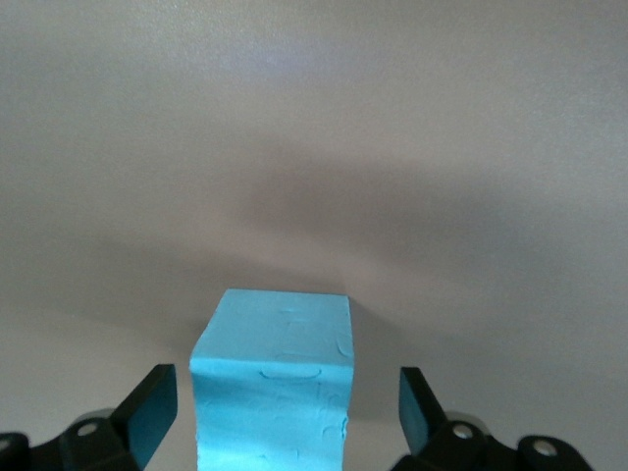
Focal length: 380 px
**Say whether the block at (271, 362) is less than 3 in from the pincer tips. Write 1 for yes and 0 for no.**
1

